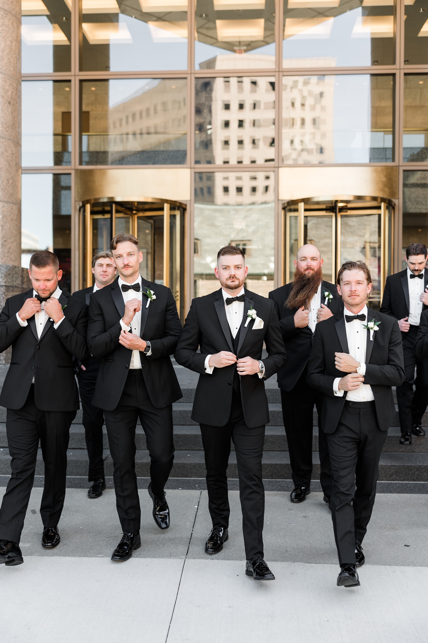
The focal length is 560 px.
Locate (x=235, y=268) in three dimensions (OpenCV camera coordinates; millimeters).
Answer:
(140, -350, 3646)

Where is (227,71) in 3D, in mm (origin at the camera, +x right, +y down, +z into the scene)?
(278, -5030, 11164)

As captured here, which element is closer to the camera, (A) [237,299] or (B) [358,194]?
(A) [237,299]

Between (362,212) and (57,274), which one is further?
(362,212)

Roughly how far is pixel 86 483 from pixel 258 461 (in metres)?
2.29

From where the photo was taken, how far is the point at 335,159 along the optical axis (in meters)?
11.0

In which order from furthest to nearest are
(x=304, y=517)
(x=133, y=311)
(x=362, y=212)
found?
(x=362, y=212) → (x=304, y=517) → (x=133, y=311)

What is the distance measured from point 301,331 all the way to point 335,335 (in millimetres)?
1134

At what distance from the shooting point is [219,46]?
11195mm

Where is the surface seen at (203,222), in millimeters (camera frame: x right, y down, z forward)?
(-203, -1980, 11148)

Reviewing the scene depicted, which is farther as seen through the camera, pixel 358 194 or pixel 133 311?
pixel 358 194

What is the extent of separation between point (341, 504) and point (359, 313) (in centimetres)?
121

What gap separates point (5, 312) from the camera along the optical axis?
4.05 m

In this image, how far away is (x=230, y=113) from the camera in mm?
11148

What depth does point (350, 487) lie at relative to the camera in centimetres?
345

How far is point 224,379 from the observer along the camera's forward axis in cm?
374

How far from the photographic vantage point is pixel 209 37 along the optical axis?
442 inches

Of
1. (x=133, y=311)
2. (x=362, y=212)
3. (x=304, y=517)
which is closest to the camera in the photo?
(x=133, y=311)

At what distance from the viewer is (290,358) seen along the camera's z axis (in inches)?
188

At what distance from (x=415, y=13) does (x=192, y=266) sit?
6.71 meters

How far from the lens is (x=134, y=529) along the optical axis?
3.88m

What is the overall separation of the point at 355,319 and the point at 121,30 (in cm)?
1021

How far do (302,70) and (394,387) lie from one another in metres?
7.32
